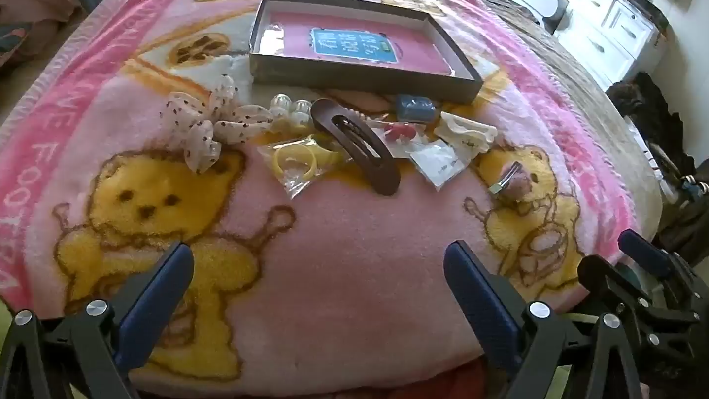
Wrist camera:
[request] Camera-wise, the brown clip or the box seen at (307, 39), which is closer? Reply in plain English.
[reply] It looks like the brown clip is nearer.
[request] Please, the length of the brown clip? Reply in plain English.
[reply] Around 110 millimetres, longest side.
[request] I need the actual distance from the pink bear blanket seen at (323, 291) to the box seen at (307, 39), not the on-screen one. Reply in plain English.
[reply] Straight line: 348 millimetres.
